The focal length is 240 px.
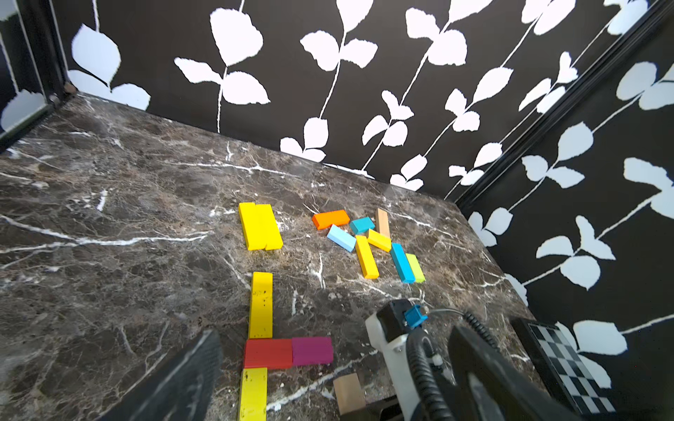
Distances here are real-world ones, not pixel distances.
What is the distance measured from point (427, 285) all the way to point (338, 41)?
55.1 centimetres

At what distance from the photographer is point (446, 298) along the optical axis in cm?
53.9

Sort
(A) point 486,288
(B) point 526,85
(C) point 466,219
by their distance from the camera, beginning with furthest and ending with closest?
1. (C) point 466,219
2. (B) point 526,85
3. (A) point 486,288

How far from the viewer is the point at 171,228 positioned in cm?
36.6

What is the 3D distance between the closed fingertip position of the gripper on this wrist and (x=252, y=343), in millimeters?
253

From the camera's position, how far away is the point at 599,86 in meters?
0.663

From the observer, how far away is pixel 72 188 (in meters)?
0.340

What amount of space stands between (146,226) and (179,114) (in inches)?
12.65

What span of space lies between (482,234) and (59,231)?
42.52 inches

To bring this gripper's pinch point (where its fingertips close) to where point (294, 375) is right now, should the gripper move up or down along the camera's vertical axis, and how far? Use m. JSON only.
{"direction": "down", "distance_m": 0.160}

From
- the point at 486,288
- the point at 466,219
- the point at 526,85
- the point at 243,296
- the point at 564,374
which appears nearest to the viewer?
the point at 243,296

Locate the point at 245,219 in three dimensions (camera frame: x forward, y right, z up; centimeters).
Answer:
(41.9, -15.2, -2.6)

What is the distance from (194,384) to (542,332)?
30.04 inches

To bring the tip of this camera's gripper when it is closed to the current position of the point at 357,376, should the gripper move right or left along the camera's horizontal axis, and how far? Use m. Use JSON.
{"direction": "right", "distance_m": 0.038}

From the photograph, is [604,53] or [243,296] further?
[604,53]

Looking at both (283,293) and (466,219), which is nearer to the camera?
(283,293)

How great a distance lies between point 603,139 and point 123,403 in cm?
100.1

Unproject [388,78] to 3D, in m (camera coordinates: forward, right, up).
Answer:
(0.599, 0.145, 0.299)

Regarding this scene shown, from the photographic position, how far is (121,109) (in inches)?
19.06

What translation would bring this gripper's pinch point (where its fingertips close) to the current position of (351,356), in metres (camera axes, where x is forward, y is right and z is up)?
(0.260, 0.030, -0.165)

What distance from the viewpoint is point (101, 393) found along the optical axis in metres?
0.229

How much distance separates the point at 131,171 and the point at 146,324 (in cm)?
25.4

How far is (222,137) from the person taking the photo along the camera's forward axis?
1.857ft

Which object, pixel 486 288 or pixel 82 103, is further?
pixel 486 288

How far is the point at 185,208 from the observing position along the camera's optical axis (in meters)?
0.399

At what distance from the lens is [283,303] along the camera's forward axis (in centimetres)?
36.5

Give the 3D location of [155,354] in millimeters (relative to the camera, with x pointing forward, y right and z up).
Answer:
(264, -196, -158)
